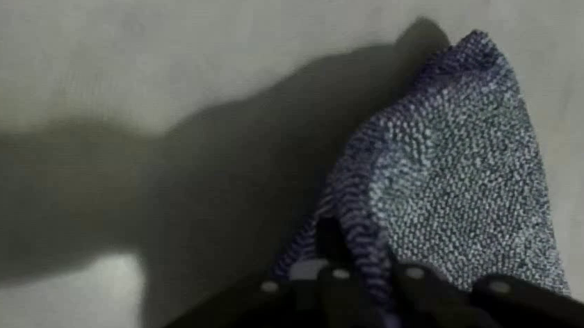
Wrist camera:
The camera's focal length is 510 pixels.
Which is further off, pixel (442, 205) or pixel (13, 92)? Pixel (442, 205).
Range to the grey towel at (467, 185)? Roughly 219 millimeters.
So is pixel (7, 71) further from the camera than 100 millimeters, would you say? Yep.
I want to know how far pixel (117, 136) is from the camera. 166 millimeters.
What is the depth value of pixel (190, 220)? Approximately 185 millimeters.
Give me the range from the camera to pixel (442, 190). Depth: 209 millimeters.
